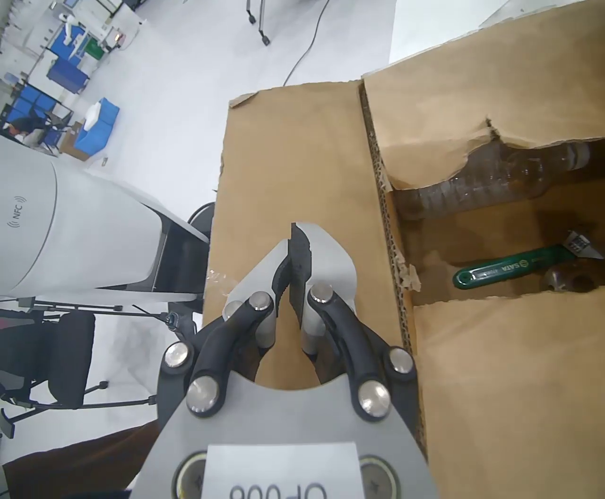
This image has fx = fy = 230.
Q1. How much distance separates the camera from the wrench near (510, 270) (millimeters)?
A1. ~218 mm

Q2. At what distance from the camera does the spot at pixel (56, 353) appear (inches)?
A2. ~40.1 in

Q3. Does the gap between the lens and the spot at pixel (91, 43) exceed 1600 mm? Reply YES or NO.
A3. YES

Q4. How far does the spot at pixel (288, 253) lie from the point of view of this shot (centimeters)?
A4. ~10.3 cm

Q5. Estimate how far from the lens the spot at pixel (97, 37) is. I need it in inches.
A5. ~125.7 in

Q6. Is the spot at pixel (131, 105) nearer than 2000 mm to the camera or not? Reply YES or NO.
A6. NO

